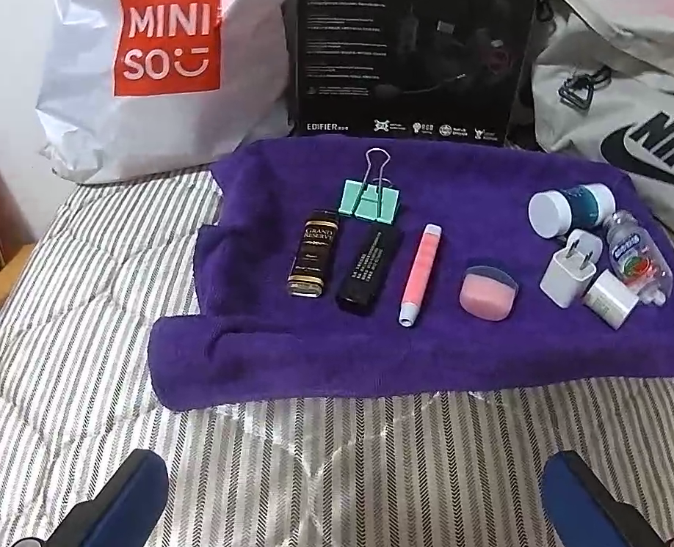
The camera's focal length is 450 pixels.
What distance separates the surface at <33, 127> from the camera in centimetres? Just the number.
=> 49.7
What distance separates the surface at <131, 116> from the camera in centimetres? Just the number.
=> 33.0
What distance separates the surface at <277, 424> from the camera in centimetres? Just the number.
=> 22.7
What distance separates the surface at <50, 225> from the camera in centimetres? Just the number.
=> 35.6
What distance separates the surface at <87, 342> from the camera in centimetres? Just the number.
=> 26.4
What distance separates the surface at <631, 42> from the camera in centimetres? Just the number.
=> 29.5
